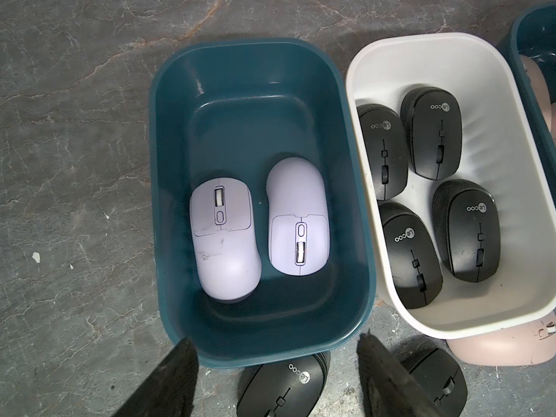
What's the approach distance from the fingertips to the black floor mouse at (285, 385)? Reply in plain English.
I'd say 7.0 cm.
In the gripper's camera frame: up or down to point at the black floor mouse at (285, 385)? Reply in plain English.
Down from the camera's view.
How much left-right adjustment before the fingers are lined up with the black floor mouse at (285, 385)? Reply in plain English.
0.6 cm right, more or less.
